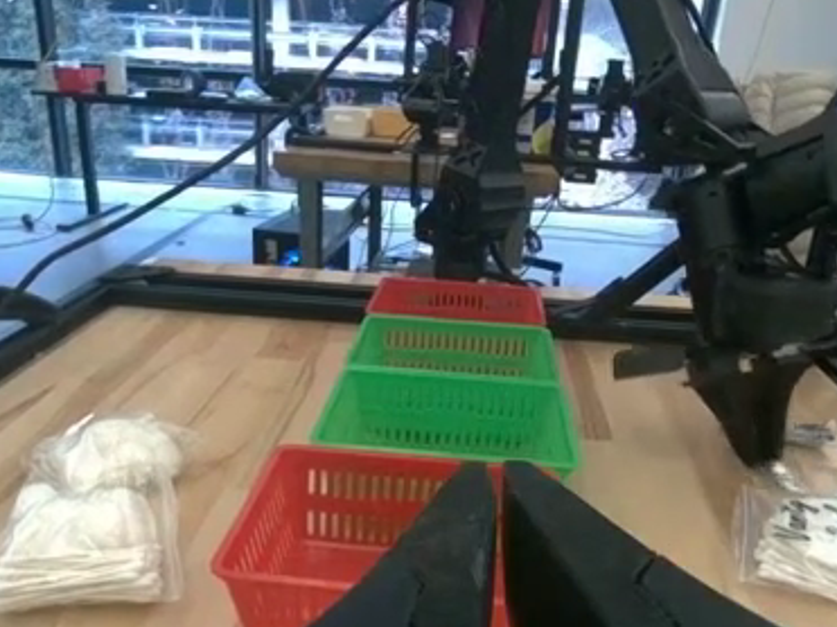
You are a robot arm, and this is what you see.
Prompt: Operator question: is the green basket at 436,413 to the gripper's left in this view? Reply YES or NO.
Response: YES.

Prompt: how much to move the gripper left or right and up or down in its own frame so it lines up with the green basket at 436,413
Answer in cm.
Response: Shift 1.2 centimetres left and 15.0 centimetres down.

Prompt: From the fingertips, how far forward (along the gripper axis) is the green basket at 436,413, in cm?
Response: The green basket at 436,413: 37.2 centimetres.

